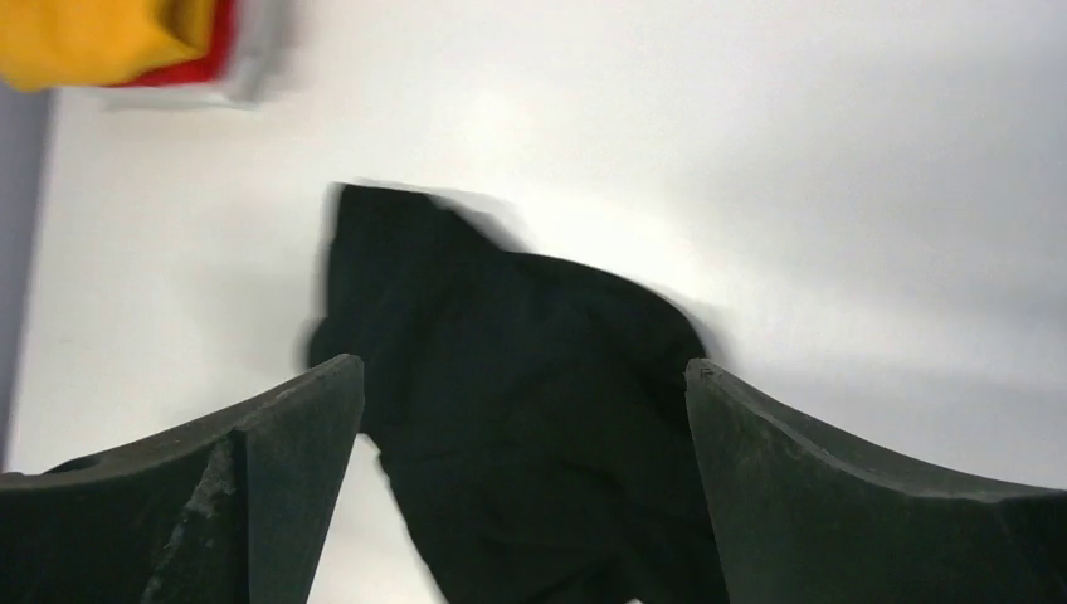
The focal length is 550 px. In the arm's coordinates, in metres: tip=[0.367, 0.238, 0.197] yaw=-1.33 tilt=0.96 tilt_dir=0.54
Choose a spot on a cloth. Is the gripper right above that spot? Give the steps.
Cloth: pixel (527, 352)
Spot straight below the gripper: (656, 341)
Gap right in the image ≈ -0.081 m
Gap up in the image ≈ -0.009 m
Image right, in the arm's axes = (cos(yaw), sin(yaw)) = (cos(-1.33), sin(-1.33)) = (0.238, -0.971)
Image up, in the arm's axes = (-sin(yaw), cos(yaw)) = (0.971, 0.238)
Move = gap right · image right + gap up · image up = -0.081 · (0.238, -0.971) + (-0.009) · (0.971, 0.238) = (-0.028, 0.077) m
New position = tip + move = (0.367, 0.238) + (-0.028, 0.077) = (0.339, 0.315) m
Distance to move = √((-0.028)² + 0.077²) = 0.082 m
Lined up (within 0.02 m)? 0.082 ≥ 0.02, so no
